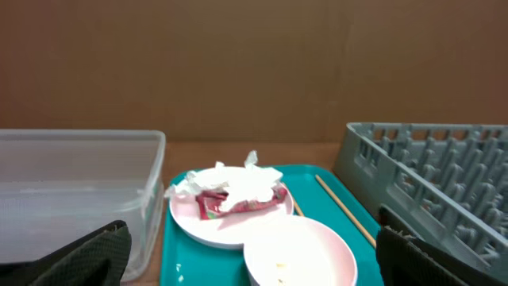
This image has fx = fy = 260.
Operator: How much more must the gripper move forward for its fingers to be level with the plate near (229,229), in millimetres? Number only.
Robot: 202
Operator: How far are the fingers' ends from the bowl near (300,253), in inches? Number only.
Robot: 10.2
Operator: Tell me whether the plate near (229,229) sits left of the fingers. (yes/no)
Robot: yes
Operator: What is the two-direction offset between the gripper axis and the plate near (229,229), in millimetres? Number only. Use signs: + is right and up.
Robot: [-35, -195]
